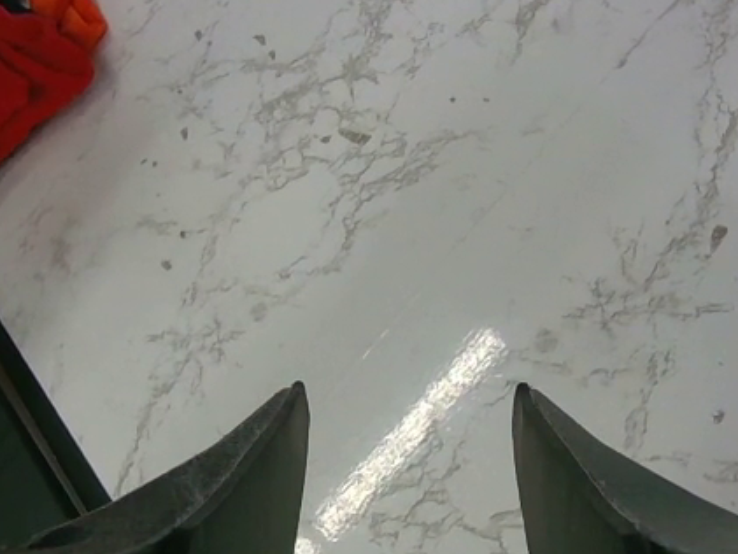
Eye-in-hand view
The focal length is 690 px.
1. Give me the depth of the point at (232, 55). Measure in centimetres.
Its depth is about 54.1 centimetres.
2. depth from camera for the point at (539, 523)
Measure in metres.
0.120 metres, roughly.
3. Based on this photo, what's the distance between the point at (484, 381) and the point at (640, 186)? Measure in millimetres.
Close to 141 millimetres.
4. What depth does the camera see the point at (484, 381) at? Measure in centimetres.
38.6 centimetres, roughly.
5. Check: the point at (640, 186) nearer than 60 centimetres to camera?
Yes
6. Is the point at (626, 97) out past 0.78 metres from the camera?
No
